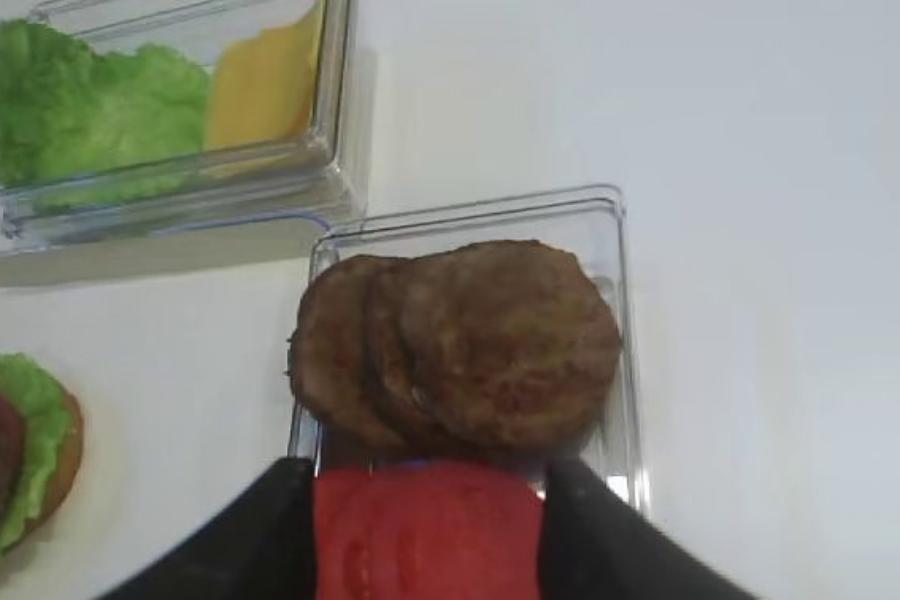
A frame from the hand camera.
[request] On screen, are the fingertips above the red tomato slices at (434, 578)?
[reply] yes
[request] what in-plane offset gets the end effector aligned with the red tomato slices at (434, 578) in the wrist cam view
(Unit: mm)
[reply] right 3 mm, down 107 mm
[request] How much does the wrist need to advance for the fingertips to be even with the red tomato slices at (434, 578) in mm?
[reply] about 122 mm
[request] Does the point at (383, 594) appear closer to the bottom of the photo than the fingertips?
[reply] yes
